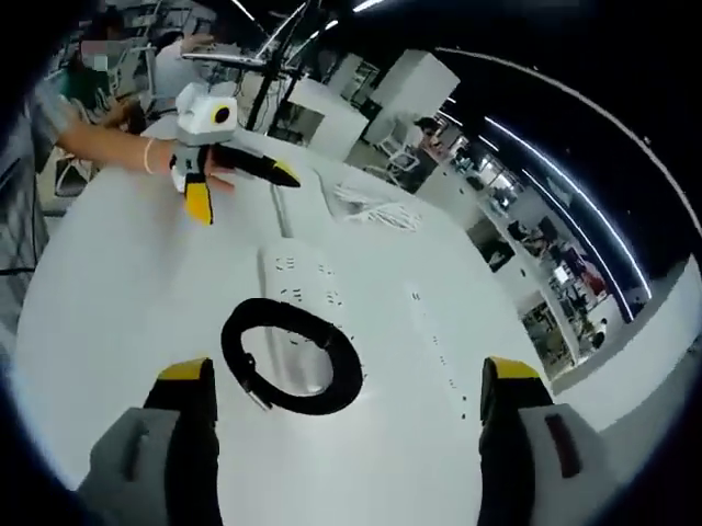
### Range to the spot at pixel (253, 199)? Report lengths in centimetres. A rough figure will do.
36 centimetres

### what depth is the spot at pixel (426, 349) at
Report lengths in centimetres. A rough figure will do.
33 centimetres

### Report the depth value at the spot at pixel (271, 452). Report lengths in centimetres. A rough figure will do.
15 centimetres

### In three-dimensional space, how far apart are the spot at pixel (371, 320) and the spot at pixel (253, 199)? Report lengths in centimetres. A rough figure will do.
27 centimetres

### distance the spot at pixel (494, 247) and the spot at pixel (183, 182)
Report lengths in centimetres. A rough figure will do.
311 centimetres

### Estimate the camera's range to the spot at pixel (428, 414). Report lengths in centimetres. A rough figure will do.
25 centimetres

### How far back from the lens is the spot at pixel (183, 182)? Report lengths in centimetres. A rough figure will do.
19 centimetres

